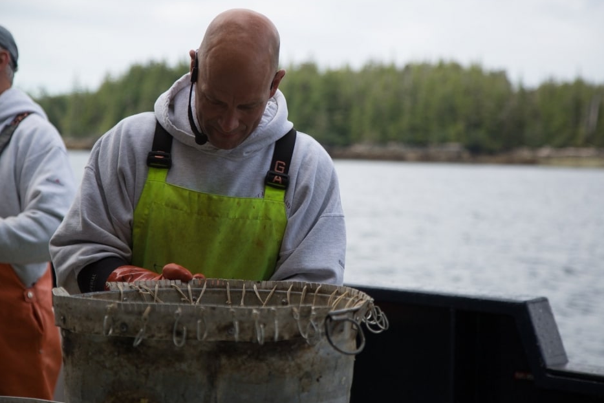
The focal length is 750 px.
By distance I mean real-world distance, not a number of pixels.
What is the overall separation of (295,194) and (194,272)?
0.37 meters

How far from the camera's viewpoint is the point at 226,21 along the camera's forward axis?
1.95 metres

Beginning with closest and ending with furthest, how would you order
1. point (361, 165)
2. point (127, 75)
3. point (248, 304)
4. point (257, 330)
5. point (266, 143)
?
point (257, 330)
point (248, 304)
point (266, 143)
point (127, 75)
point (361, 165)

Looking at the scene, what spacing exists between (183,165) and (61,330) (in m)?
0.78

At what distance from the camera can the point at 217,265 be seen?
217 cm

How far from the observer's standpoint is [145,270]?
2.02m

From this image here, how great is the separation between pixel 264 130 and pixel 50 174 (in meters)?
1.48

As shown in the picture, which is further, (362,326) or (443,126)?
(443,126)

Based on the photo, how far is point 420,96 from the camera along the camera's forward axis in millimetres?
42028

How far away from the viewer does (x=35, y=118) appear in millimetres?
3475

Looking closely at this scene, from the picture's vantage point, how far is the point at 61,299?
147cm

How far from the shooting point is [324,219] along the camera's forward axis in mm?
2205

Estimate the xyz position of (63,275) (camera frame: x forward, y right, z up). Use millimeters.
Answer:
(2154, -684, -212)

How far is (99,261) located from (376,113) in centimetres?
3401

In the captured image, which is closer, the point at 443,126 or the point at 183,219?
the point at 183,219

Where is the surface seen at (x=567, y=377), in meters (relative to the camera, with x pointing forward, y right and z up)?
(2.69, 0.95, -0.63)

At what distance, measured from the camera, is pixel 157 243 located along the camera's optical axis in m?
2.17

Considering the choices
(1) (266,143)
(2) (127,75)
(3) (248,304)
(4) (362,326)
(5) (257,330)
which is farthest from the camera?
(2) (127,75)

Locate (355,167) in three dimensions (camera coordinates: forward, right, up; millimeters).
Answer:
(38230, 2714, 1744)

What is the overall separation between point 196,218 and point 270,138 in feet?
1.05

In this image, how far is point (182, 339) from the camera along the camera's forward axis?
135 centimetres

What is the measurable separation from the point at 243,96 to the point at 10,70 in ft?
6.76

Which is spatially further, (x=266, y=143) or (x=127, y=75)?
(x=127, y=75)
